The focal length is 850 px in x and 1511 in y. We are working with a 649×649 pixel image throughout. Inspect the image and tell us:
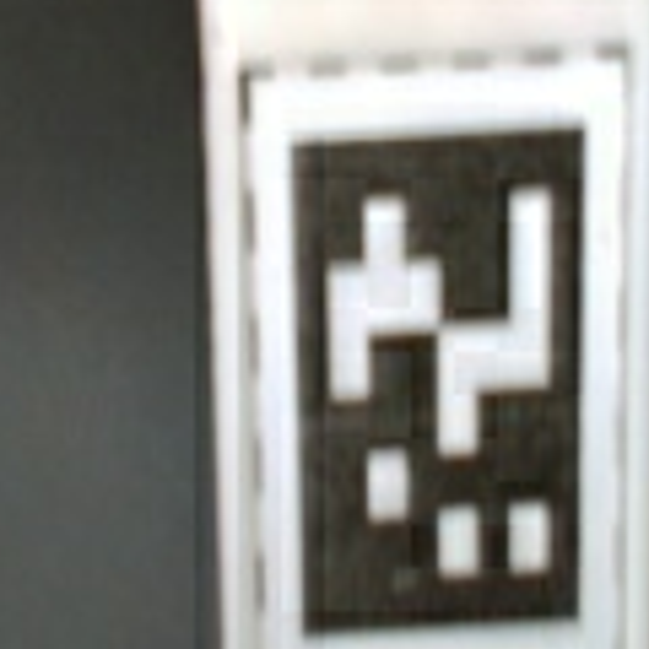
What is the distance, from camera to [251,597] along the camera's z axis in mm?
64

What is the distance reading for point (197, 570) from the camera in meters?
0.125

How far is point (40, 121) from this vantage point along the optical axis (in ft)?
0.370

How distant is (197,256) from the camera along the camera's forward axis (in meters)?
0.116

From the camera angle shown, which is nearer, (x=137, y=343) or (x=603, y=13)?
(x=603, y=13)

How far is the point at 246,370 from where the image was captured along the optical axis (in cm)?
6.1

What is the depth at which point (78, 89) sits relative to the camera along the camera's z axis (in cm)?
11.2

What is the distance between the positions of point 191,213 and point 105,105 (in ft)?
0.044

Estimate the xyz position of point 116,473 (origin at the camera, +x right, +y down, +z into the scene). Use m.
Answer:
(-0.029, 0.012, 0.122)

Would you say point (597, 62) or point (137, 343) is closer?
point (597, 62)

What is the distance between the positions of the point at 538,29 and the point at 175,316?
71mm

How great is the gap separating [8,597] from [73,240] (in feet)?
0.108

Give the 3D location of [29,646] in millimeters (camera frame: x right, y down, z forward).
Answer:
(-43, 26, 129)

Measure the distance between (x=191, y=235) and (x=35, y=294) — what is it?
22mm

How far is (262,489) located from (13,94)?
0.065m

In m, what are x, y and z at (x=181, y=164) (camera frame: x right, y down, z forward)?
(-0.019, -0.012, 0.113)

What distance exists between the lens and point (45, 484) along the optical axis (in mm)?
123

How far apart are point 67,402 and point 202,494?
0.020 meters

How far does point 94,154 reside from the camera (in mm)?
113

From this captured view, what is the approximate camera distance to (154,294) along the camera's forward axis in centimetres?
11.7
